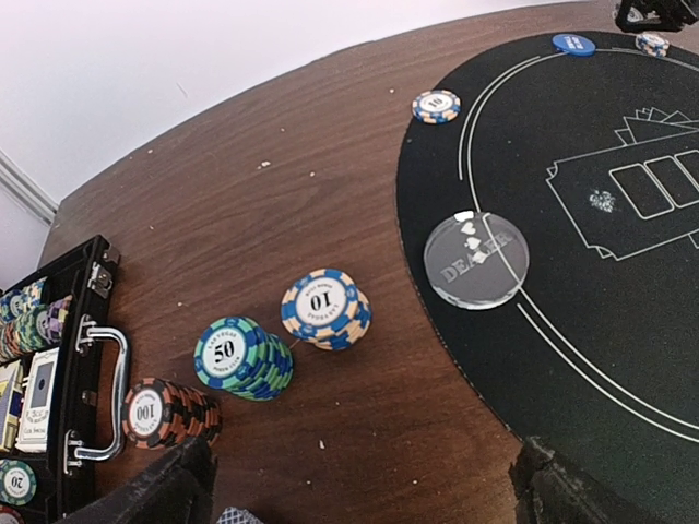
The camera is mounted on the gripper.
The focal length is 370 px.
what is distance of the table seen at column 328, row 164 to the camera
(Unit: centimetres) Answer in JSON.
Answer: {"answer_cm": 28.6}
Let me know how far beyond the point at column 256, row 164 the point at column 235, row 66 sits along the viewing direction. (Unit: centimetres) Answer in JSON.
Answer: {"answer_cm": 7.5}
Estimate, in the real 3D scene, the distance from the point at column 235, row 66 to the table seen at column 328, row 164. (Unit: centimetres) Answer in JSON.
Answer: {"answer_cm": 23.6}
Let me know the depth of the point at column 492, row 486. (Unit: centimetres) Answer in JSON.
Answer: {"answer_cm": 14.5}
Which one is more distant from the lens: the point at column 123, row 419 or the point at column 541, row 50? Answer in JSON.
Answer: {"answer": "point at column 541, row 50"}
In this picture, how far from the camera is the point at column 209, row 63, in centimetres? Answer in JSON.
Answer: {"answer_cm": 37.7}
